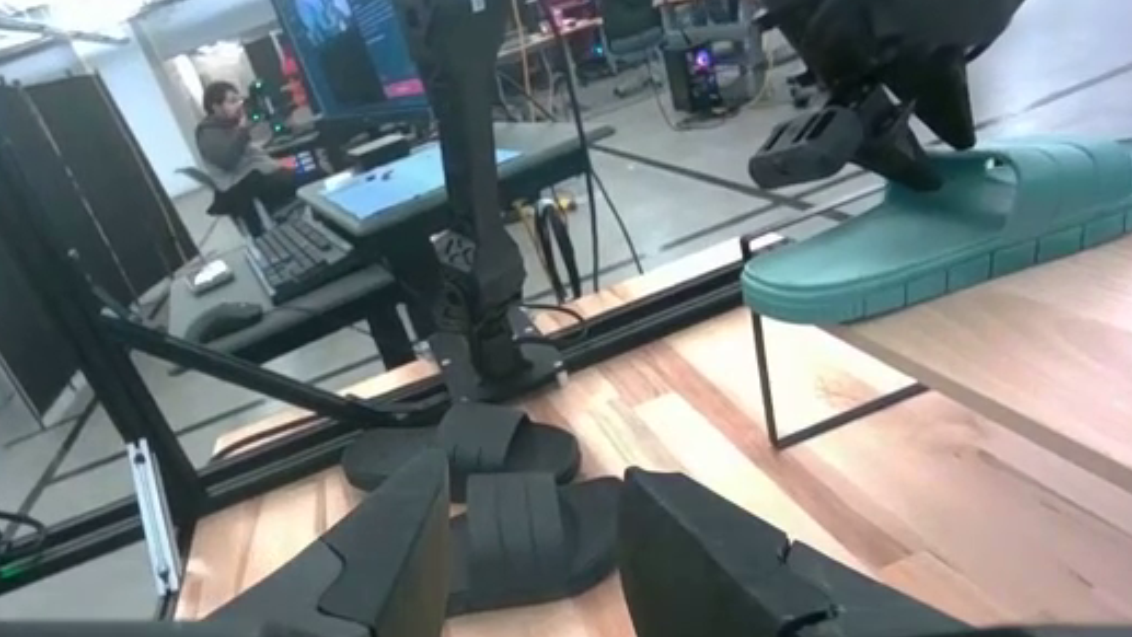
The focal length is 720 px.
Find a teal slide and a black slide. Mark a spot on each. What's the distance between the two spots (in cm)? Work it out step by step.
Teal slide: pixel (1038, 198), depth ≈ 39.2 cm
Black slide: pixel (533, 537), depth ≈ 49.8 cm
Gap in the image plane ≈ 34.6 cm
Depth gap = 49.8 − 39.2 = 10.6 cm
Straight-line distance = √(gap in the image plane² + depth gap²) = √(34.6² + 10.6²) = 36.2 cm
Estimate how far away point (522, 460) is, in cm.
60.1
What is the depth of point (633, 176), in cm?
437.7
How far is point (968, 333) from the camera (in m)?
0.38
